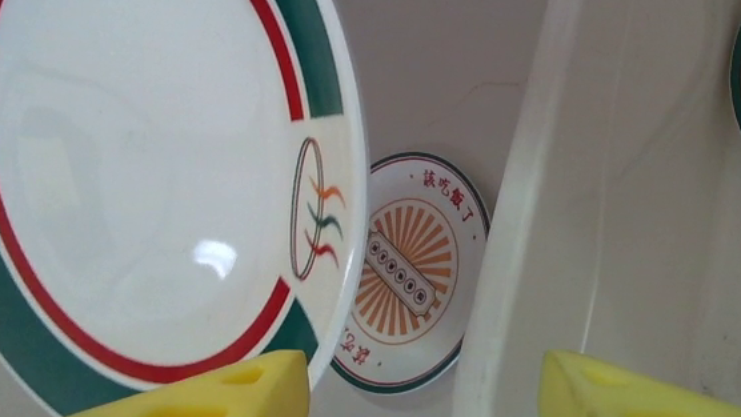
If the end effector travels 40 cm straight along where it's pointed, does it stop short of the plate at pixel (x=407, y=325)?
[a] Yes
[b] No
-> b
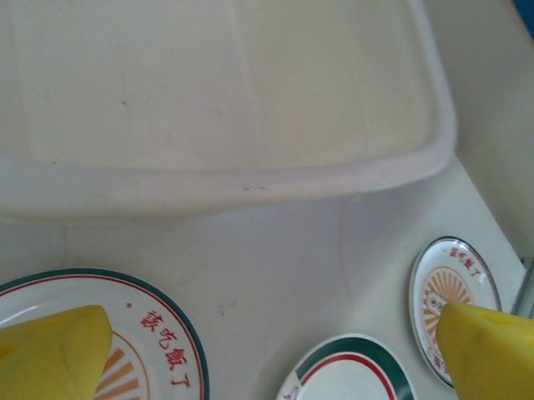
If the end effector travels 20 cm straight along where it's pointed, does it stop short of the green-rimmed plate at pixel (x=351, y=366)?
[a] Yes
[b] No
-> b
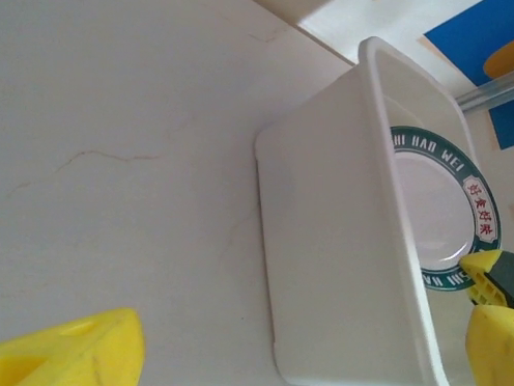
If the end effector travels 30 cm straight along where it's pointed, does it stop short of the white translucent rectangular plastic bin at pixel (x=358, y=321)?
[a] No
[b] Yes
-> a
